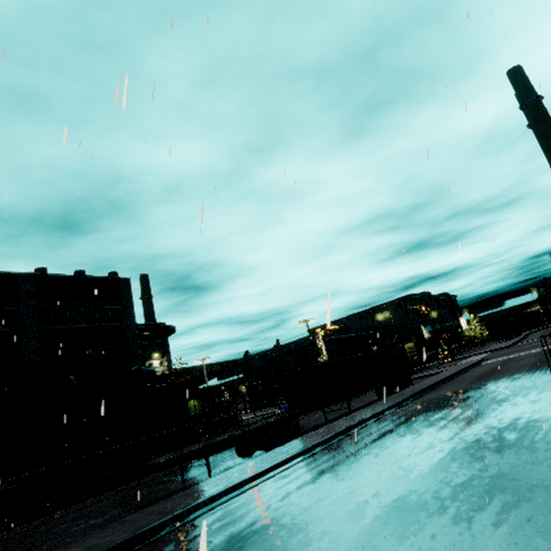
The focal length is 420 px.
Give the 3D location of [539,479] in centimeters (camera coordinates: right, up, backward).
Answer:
(517, -393, -845)

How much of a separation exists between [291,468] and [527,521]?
11.0m

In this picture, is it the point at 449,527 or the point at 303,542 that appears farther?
the point at 303,542

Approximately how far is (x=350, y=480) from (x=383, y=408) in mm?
13707

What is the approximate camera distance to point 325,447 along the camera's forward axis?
19.1 metres

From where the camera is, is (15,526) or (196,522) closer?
(196,522)

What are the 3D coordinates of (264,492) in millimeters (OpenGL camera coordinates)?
(-284, -6785, -14149)

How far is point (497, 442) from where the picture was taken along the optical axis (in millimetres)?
11972

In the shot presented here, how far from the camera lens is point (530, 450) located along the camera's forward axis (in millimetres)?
10412

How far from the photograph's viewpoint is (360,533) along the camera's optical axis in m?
8.47

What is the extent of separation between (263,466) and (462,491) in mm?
9829

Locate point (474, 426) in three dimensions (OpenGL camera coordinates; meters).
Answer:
(6.89, -5.14, -14.86)

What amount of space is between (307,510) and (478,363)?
127 feet

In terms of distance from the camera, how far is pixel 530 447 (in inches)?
418

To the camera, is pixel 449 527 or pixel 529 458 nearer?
pixel 449 527

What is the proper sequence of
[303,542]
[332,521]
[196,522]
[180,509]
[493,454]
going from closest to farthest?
1. [303,542]
2. [332,521]
3. [493,454]
4. [196,522]
5. [180,509]

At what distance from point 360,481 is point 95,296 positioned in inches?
1149

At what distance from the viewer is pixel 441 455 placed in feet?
40.5

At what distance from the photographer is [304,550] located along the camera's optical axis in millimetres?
8472

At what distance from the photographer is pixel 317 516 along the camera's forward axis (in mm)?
10244

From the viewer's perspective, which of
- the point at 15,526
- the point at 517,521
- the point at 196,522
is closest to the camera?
the point at 517,521

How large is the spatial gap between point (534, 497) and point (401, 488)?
335cm

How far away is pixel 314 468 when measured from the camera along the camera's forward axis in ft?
51.0
